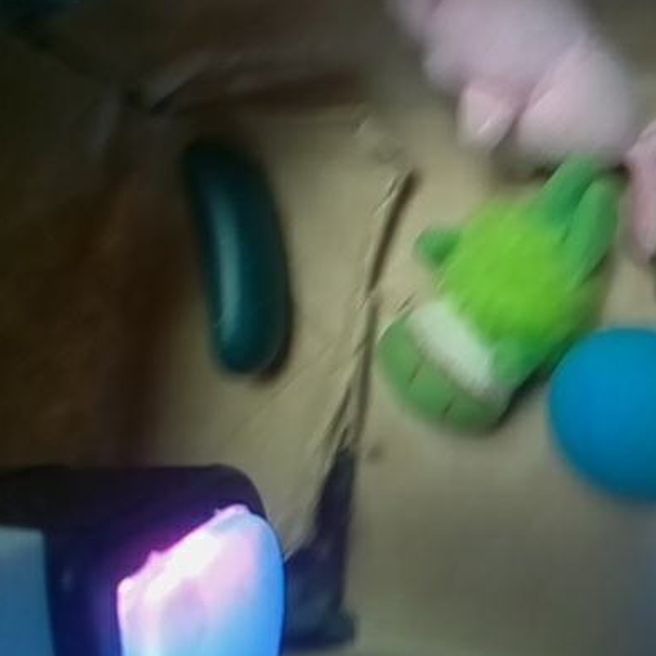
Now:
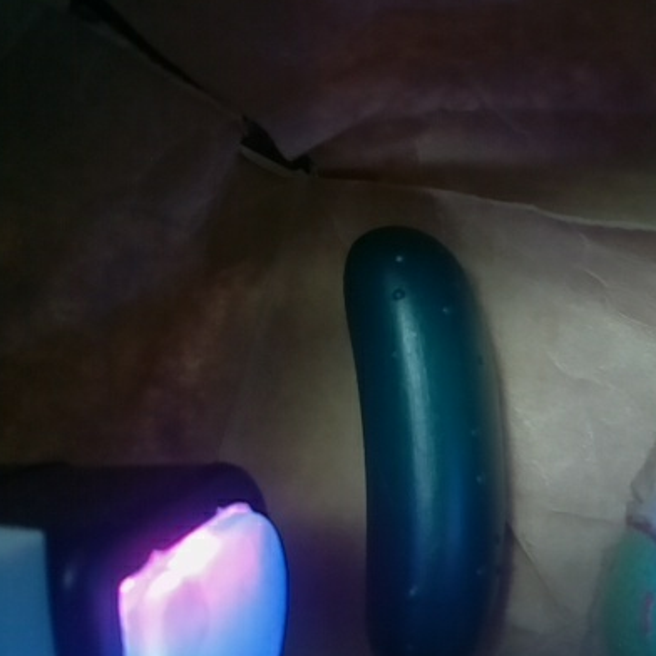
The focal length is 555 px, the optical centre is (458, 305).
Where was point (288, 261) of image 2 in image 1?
[159, 171]
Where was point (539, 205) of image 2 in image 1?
[296, 115]
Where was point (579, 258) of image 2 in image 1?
[319, 142]
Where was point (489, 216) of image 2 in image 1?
[269, 126]
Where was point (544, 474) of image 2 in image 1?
[313, 259]
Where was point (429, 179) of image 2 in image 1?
[234, 109]
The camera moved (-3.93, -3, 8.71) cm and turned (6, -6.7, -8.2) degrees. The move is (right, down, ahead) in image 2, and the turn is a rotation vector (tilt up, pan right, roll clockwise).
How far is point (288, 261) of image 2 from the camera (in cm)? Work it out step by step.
Match in image 1: (159, 171)
Lens distortion: too large to triangulate
Depth ≈ 11.9 cm
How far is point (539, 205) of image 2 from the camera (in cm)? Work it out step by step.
Match in image 1: (296, 115)
Lens distortion: small
With the camera's turn undone = (296, 115) rotated by (-6, 6.7, 8.2) degrees = (391, 166)
Disparity in x = 391 − 539 = -148 px
Pixels from centre = 391 − 458 = -67 px
Depth = (focal length × move right − pixels from centre × move ahead) ÷ disparity = (555 × (-3.93) − (-67) × 8.71) ÷ (-148) = (-2181.15 − (-583.57)) ÷ (-148) = -1597.58 ÷ (-148) = 10.8 cm
